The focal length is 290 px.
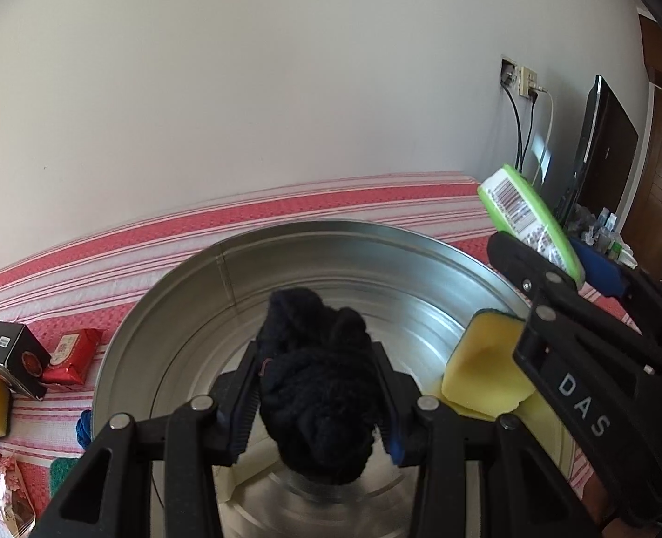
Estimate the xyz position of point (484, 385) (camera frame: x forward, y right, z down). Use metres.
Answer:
(0.141, 0.093, 0.068)

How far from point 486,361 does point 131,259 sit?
14.57 inches

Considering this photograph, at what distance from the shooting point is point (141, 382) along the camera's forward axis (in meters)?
0.139

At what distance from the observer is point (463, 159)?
0.562 m

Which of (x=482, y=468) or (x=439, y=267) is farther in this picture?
(x=439, y=267)

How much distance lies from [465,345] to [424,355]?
0.198ft

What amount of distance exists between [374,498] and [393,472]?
20 millimetres

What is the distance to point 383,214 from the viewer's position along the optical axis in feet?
1.260

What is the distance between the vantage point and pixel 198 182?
0.387m

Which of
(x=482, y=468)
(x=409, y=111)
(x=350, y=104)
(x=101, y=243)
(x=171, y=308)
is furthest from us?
(x=409, y=111)

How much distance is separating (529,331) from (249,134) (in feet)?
1.367

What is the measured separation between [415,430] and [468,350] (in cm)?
9.2

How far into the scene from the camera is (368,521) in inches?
4.31

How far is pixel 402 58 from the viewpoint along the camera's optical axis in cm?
37.8

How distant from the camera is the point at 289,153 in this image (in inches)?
16.56

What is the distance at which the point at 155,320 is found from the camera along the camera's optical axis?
0.525 feet

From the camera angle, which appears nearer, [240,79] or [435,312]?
[435,312]

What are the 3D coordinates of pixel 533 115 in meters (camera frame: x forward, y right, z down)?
(0.556, 0.566, -0.427)

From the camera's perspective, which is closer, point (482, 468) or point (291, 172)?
point (482, 468)

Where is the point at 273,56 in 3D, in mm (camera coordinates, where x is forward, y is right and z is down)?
(314, -76, -301)

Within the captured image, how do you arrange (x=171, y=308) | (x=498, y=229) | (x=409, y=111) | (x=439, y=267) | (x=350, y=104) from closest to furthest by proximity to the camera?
1. (x=498, y=229)
2. (x=171, y=308)
3. (x=439, y=267)
4. (x=350, y=104)
5. (x=409, y=111)

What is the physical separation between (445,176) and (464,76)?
0.226m

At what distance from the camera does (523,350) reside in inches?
2.58
